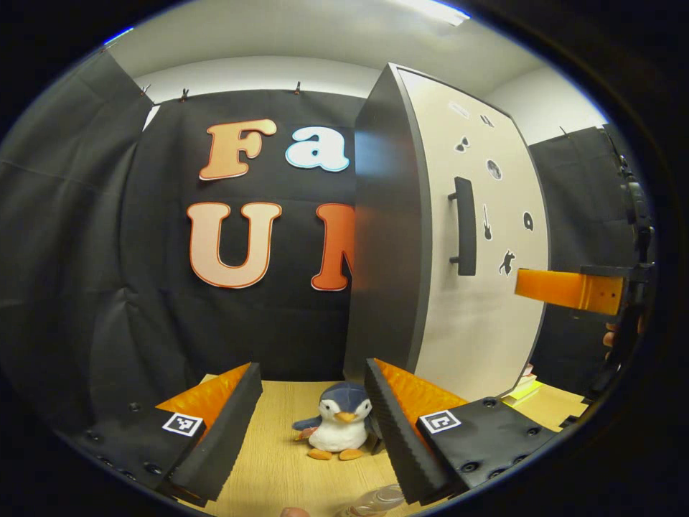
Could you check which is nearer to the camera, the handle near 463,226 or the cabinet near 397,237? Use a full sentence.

Out of the handle near 463,226 and the cabinet near 397,237, closest to the camera is the handle.

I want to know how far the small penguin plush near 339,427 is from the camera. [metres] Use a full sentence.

The range from the camera to the small penguin plush near 339,427 is 0.323 m.

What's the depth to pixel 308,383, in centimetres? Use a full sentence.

Relative to the camera, pixel 308,383 sits at a depth of 65.9 cm.

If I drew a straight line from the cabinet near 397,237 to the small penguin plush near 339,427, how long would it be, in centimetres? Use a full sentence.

Measured point to point, the cabinet near 397,237 and the small penguin plush near 339,427 are 40.8 cm apart.

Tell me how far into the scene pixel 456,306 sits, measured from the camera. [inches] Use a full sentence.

Pixel 456,306 sits 11.4 in from the camera.

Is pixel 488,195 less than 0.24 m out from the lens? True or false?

false

